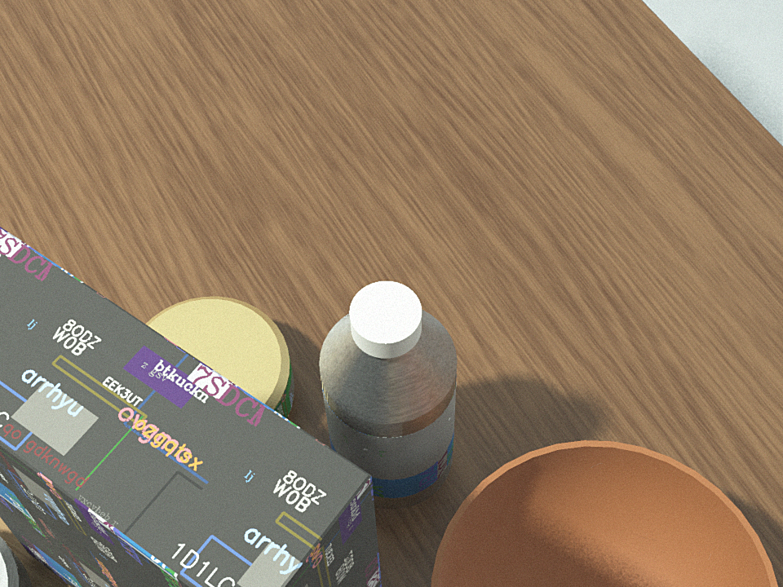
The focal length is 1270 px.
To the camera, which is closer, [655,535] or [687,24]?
[655,535]

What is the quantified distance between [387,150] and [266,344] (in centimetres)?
16.5

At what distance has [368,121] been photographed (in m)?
0.76

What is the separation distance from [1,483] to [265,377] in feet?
0.56

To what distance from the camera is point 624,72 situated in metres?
0.78

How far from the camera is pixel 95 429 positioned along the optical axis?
16.59 inches

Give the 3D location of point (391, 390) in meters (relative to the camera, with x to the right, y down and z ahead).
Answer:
(0.000, 0.042, 0.541)

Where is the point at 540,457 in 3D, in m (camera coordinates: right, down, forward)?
(0.068, 0.075, 0.582)

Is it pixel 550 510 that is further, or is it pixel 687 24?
pixel 687 24

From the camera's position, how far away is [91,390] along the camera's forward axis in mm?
429

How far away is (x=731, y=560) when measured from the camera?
0.57m

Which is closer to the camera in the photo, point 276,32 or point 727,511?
point 727,511

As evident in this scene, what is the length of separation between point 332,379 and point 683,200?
27.4 centimetres

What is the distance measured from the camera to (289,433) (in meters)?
0.42

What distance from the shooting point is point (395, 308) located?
528 millimetres

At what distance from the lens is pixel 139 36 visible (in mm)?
801

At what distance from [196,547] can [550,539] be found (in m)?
0.26
